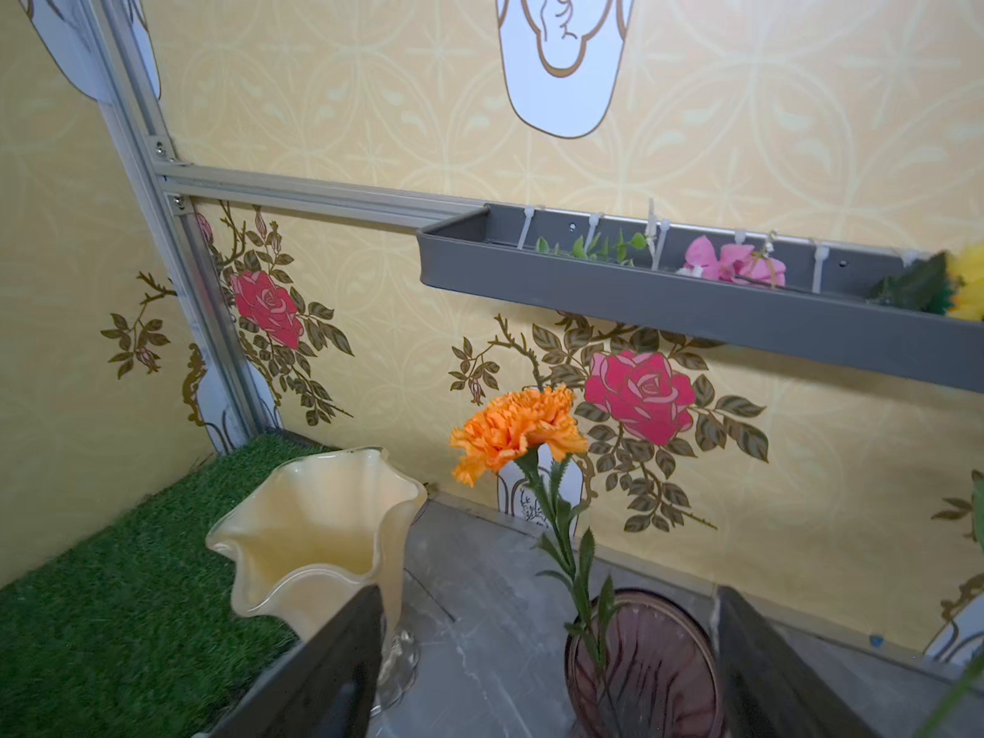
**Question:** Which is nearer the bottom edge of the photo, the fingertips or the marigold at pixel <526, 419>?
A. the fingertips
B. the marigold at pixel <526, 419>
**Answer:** A.

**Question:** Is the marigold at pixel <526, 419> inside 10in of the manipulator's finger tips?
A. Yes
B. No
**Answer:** A.

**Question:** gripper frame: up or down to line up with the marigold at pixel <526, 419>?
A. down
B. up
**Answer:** A.

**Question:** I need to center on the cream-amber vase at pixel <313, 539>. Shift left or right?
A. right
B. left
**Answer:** B.

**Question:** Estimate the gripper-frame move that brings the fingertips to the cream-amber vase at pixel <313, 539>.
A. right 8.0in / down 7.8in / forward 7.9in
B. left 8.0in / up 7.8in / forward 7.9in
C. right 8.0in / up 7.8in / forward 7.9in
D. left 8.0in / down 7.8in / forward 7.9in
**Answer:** D.

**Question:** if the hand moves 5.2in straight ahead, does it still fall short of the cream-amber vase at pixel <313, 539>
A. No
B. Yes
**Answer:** B.

